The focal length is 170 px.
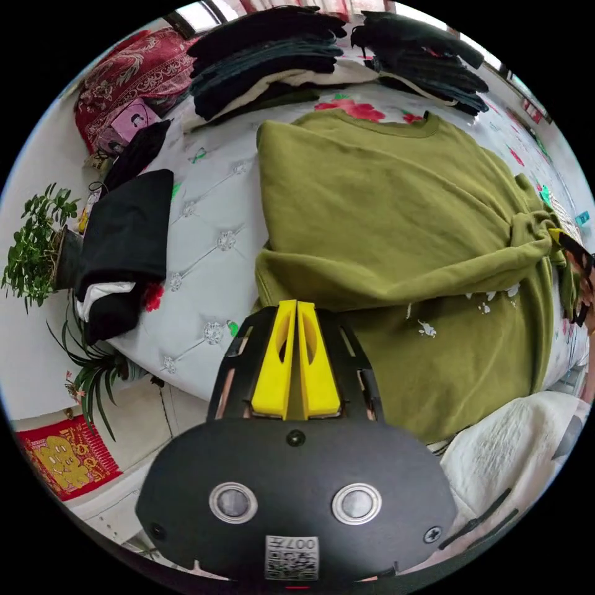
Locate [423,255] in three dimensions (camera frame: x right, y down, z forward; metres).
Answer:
(0.158, -0.061, 0.188)

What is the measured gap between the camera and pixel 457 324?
0.581 ft

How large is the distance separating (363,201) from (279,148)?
13.9 cm

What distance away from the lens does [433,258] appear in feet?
0.604

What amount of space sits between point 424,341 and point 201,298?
0.340 m

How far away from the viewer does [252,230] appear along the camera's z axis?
0.260m

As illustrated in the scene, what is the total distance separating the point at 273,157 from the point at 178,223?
0.246m

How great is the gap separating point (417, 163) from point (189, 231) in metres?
0.423

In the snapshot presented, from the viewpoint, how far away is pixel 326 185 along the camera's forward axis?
0.651 feet

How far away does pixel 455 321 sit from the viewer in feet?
0.583

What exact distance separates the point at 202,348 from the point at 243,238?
0.631 feet

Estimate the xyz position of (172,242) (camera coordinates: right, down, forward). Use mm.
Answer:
(-264, -124, 290)

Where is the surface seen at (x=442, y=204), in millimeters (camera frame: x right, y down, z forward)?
(208, -144, 180)

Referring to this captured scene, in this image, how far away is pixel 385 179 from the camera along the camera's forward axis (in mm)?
194

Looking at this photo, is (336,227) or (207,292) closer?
(336,227)

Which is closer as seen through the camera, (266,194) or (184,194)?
(266,194)

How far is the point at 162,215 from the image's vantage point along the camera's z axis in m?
0.278

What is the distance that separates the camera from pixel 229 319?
25.4 cm

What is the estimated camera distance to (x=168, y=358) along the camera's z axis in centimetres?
27.1

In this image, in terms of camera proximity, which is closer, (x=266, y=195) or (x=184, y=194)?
(x=266, y=195)

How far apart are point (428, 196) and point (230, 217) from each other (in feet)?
1.056
